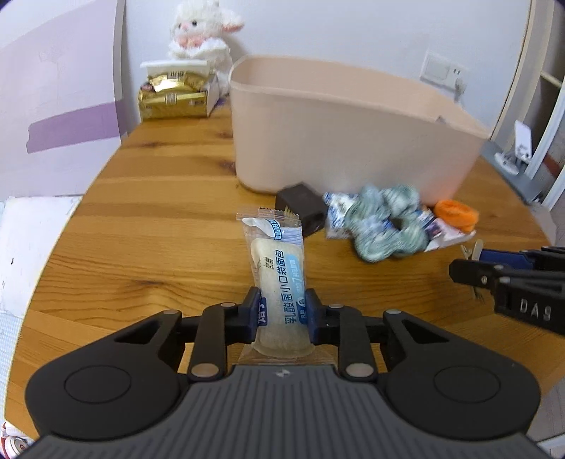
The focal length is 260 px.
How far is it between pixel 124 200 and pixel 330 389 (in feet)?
0.948

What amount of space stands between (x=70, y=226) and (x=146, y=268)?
0.128 m

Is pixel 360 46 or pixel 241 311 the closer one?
pixel 241 311

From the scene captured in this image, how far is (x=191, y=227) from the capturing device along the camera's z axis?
0.240 metres

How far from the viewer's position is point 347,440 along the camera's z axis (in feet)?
0.121

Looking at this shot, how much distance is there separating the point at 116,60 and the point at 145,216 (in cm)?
48.6

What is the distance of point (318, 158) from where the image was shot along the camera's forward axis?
0.758 feet

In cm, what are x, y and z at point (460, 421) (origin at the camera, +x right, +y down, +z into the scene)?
(3.7, 4.0, 3.4)

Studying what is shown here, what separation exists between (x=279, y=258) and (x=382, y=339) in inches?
3.09

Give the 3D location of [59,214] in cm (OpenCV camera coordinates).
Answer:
(-63.4, -4.1, 54.4)

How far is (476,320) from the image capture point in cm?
19.0

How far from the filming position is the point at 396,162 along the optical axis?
0.755 ft

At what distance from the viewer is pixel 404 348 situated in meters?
0.067

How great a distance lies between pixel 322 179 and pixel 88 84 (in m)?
0.610

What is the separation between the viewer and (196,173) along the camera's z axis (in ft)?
0.984

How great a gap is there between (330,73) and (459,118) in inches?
7.79

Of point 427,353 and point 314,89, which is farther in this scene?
point 314,89

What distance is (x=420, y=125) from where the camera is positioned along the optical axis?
197 mm

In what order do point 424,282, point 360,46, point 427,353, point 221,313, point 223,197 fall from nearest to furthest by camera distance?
point 427,353
point 221,313
point 424,282
point 223,197
point 360,46

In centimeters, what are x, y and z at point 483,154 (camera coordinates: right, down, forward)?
(56.8, -21.4, 56.8)

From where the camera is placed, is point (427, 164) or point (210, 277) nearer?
point (210, 277)

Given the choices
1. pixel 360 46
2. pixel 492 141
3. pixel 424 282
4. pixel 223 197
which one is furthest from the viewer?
pixel 492 141

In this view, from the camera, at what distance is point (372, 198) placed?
21.5 cm
